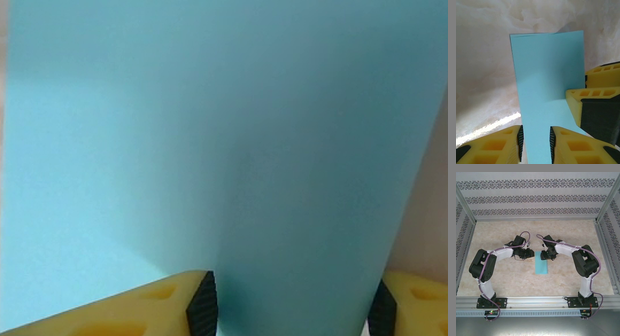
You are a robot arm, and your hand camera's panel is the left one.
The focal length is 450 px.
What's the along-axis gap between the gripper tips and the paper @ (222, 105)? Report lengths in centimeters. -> 1.7
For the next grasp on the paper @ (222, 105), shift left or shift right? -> left
